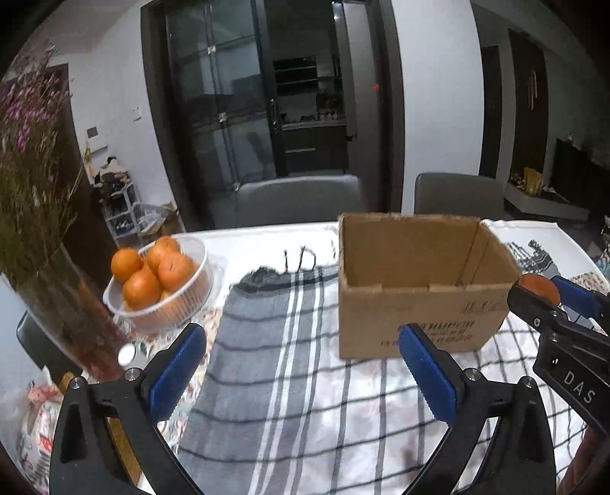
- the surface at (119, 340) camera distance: 1 ft.
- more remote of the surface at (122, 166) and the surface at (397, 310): The surface at (122, 166).
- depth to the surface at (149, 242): 5 ft.
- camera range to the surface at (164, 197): 5 ft.
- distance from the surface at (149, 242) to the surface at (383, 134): 6 ft.
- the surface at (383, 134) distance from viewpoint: 4 ft.
